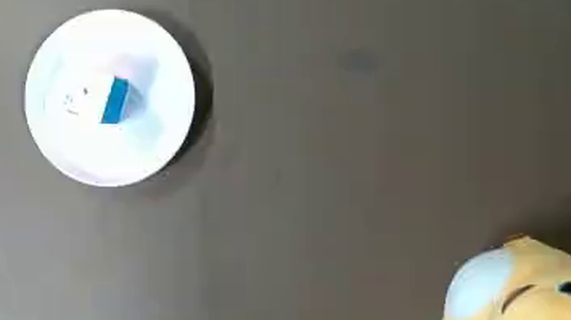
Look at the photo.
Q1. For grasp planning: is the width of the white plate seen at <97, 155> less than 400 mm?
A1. Yes.

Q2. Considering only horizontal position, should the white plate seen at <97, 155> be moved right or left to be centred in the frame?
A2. right

